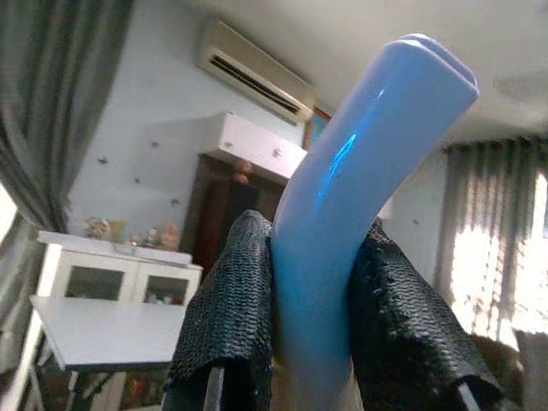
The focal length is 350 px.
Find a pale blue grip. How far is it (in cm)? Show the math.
Position in the image: (415, 89)
Edges: (282, 355), (429, 39)
Size in pixels = √((429 - 282)² + (355 - 39)²) = 349 px
Physical size ≈ 7.6 cm
Depth = focal length × physical size / size in pixels = 350 × 7.6 / 349 = 7.6 cm
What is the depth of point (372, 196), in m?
0.075
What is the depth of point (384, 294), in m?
0.065
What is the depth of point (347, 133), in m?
0.075
